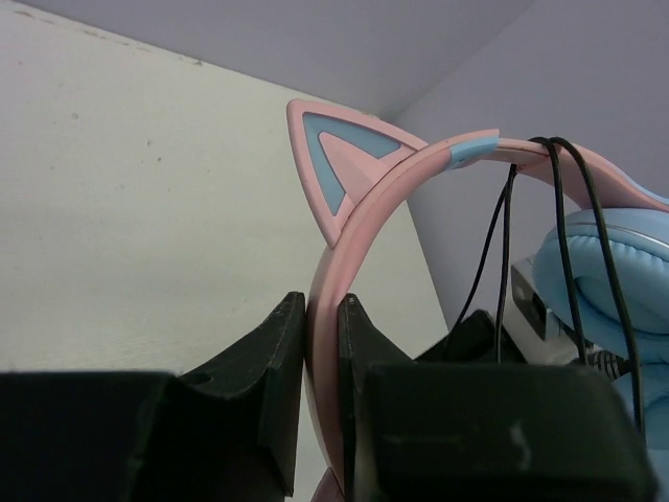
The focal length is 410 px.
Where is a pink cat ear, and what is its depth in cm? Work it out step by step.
Pixel: (345, 149)
Edges: (288, 112), (371, 189)
Size in the image = √((371 - 288)² + (189 - 112)²) = 113 px
True size ≈ 3.9 cm
Distance from the camera = focal length × true size / size in the image = 410 × 3.9 / 113 = 14.2 cm
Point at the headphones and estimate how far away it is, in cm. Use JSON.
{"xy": [361, 164], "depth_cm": 14.3}
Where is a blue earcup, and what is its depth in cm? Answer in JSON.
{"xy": [638, 230], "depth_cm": 16.8}
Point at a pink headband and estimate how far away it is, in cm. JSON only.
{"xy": [377, 183], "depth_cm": 14.1}
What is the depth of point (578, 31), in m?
0.70
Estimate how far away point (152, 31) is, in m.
0.61
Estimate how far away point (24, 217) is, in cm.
43.2
